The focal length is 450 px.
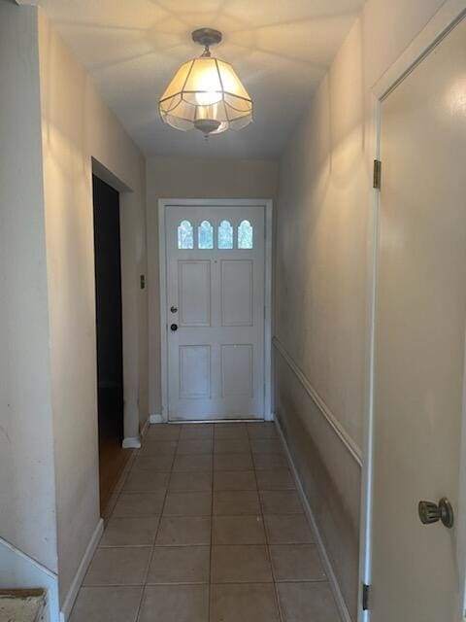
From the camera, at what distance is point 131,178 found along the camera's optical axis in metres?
3.23

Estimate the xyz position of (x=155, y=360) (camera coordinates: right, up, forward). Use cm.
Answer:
(-69, -44, 401)

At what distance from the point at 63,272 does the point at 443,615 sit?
1649 millimetres

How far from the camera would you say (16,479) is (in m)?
1.72

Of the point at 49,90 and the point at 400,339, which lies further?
the point at 49,90

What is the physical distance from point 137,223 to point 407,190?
259 cm

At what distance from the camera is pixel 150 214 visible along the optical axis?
3.87 metres

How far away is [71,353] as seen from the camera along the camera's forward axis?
1918 millimetres

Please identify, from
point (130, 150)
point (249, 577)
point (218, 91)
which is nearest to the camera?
point (218, 91)

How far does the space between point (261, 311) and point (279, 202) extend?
961 mm

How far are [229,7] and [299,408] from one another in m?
2.11

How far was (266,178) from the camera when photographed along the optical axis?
3879 mm

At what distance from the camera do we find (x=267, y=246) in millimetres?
3963

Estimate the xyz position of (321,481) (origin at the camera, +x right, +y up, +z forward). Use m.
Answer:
(0.44, -0.84, 2.21)

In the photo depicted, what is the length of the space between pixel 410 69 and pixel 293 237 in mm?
1874

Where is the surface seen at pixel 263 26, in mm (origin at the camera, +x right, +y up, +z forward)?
(116, 1074, 1697)

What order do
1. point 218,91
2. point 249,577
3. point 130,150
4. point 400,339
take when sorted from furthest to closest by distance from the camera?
point 130,150 → point 249,577 → point 218,91 → point 400,339

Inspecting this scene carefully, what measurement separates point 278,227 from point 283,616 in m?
2.81

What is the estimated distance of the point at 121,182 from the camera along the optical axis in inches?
116

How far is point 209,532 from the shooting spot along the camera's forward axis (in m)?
2.40

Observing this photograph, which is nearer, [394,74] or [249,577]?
[394,74]

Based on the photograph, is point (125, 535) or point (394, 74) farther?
point (125, 535)

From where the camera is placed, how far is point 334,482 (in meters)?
1.97
